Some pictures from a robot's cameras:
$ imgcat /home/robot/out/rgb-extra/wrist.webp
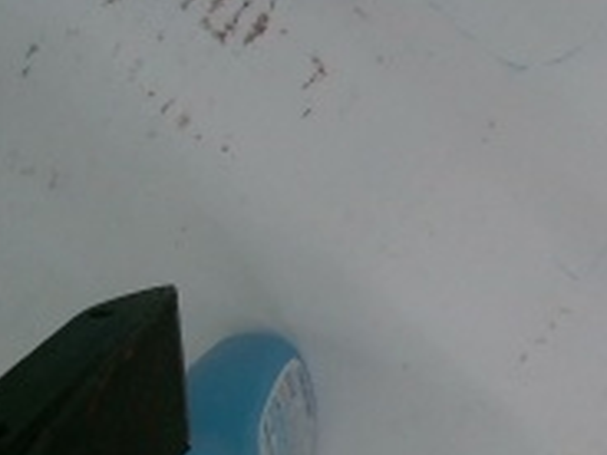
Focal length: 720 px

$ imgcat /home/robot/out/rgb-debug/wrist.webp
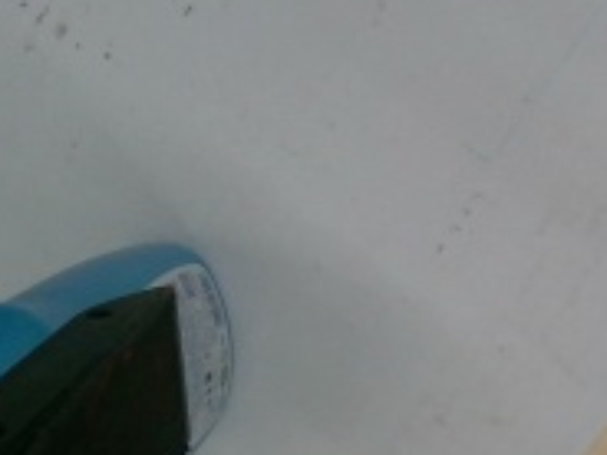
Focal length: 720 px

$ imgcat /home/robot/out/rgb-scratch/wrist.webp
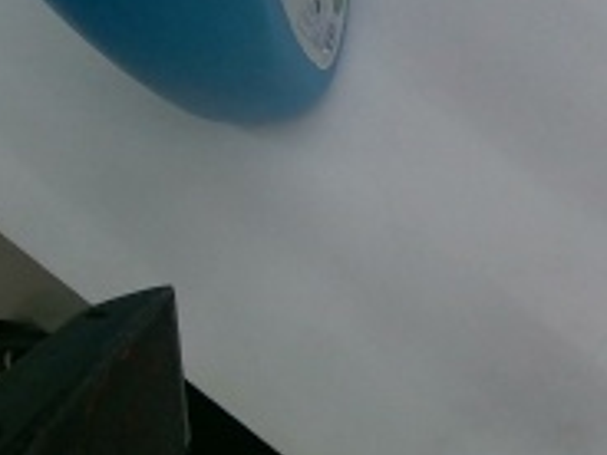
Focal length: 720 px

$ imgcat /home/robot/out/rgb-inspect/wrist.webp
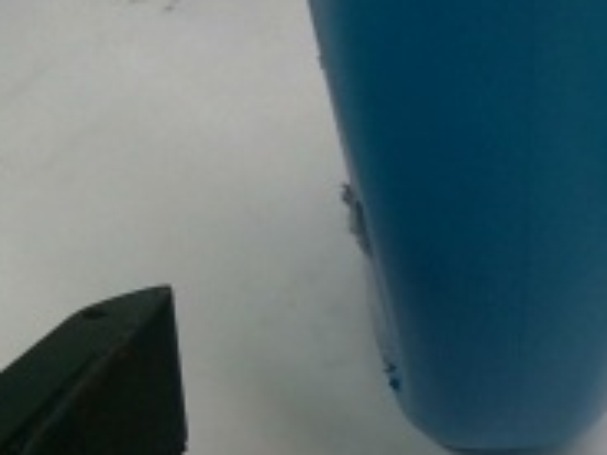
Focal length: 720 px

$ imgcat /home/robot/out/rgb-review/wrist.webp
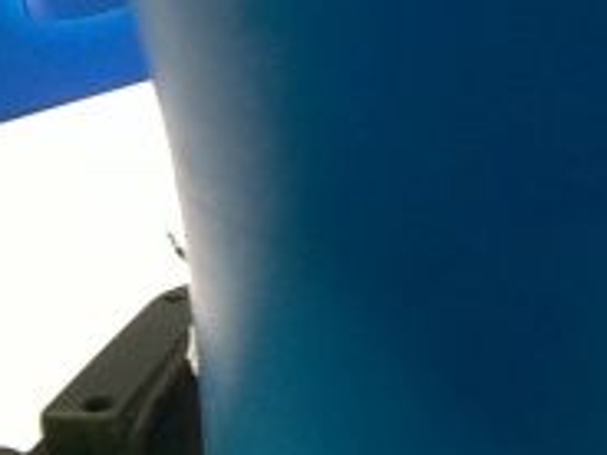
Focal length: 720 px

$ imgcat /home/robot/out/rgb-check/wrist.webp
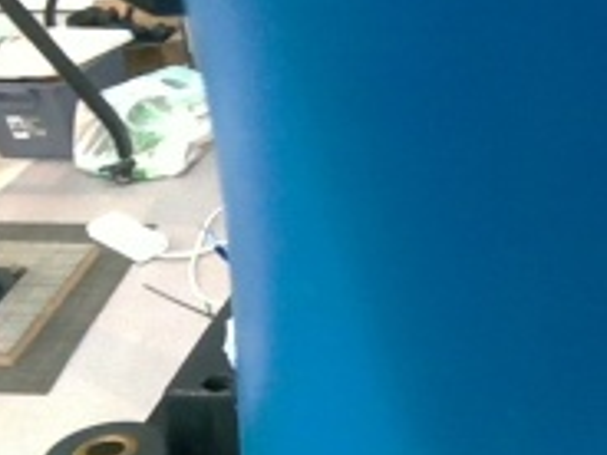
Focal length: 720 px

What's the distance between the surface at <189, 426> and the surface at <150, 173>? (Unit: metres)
2.451
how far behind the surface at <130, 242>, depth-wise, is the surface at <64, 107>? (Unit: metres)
0.605
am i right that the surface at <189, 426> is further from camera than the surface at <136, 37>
No.
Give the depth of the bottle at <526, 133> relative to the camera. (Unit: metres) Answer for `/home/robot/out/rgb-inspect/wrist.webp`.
0.070
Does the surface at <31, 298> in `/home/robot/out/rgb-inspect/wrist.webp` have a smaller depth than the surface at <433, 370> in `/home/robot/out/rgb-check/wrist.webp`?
No.
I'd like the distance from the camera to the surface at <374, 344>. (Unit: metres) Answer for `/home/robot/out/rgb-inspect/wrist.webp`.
0.154
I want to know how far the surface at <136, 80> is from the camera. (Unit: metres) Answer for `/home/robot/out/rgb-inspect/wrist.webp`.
0.228
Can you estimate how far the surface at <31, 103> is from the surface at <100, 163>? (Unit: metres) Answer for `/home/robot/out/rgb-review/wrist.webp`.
0.098
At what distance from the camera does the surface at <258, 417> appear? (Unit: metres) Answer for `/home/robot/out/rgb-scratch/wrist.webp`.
0.199
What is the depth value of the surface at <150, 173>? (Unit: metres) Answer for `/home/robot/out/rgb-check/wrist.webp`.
2.478
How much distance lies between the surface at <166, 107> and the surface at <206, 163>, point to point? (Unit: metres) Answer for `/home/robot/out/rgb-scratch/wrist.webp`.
0.019
